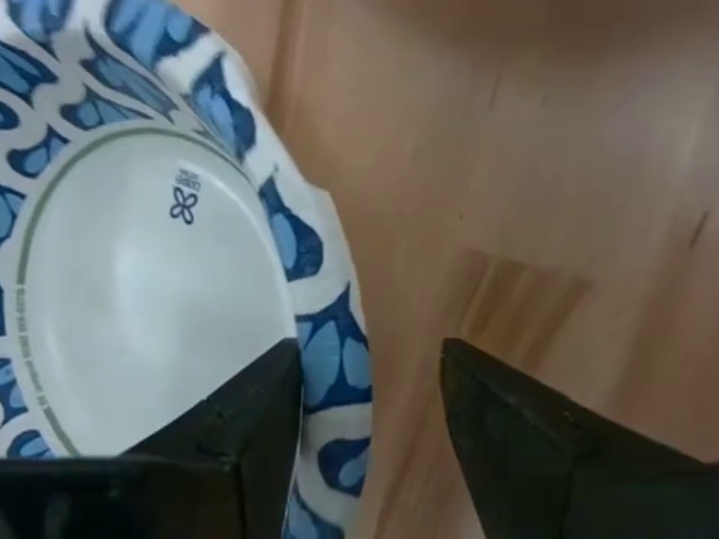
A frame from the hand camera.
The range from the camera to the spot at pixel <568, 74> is 11 centimeters.
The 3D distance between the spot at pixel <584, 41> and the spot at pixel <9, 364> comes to 21 centimeters.
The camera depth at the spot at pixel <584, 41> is 11 centimeters.
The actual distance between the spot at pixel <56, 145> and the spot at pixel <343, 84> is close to 10 centimeters.
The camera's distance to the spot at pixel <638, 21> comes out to 10 centimeters.
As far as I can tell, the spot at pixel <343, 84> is 13 centimeters from the camera.
